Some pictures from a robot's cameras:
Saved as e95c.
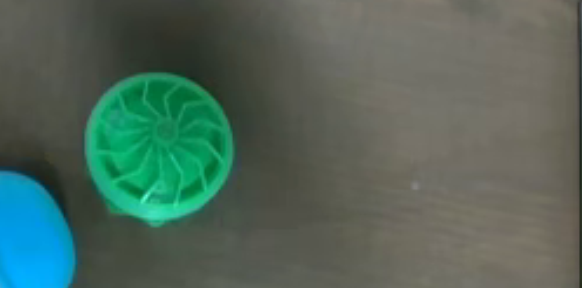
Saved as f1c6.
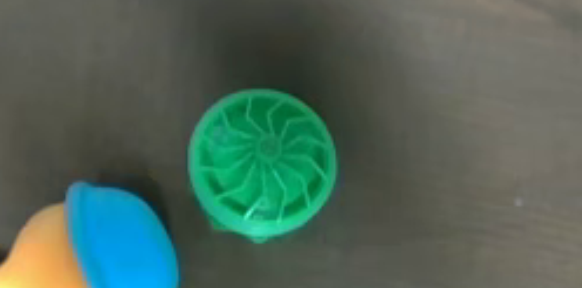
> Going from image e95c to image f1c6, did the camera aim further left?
yes
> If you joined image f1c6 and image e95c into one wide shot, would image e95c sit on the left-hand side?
no
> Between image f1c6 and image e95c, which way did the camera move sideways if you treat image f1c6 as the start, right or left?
right
